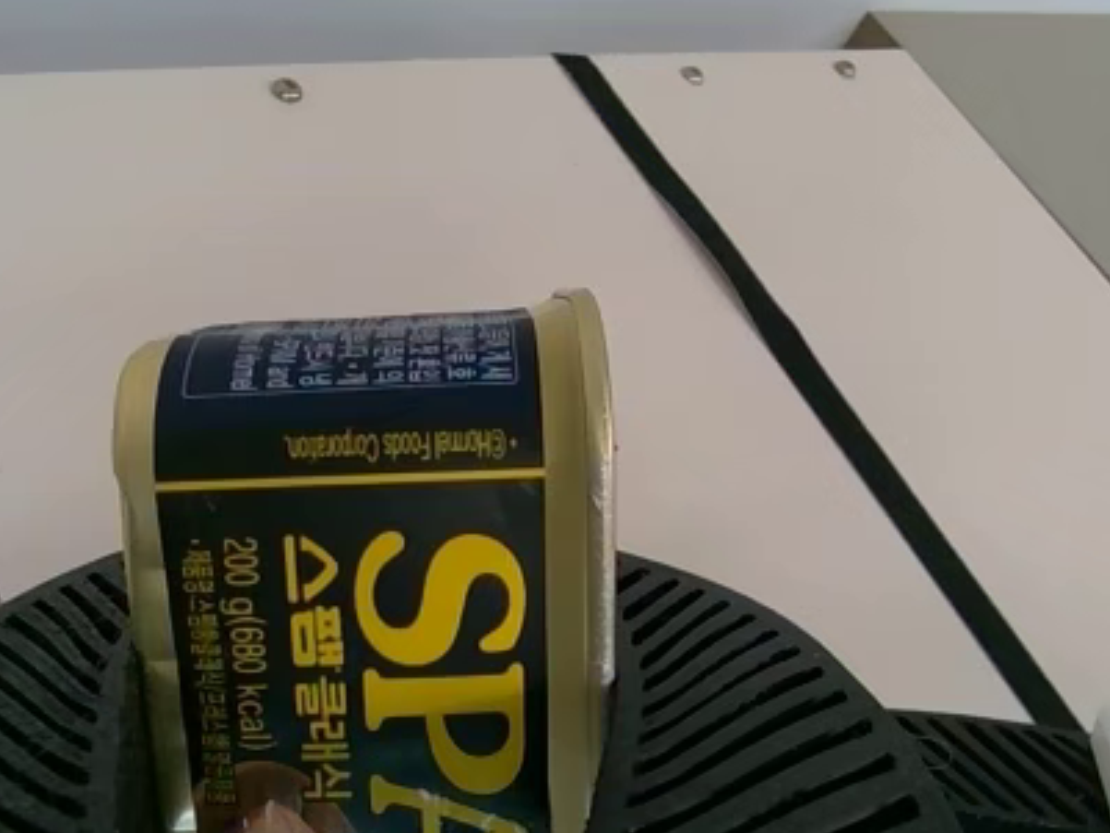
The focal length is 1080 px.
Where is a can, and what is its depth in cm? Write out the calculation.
Position in the image: (372, 541)
Endpoints: (154, 722), (611, 677)
Apparent span = sqrt((611 - 154)**2 + (722 - 677)**2) = 459 px
Real span ~ 4.7 cm
Depth = focal length * real span / apparent span = 1080 * 4.7 / 459 = 11.1 cm
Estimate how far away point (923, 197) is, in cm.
62.3
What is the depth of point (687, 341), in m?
0.483
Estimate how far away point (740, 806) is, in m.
0.089
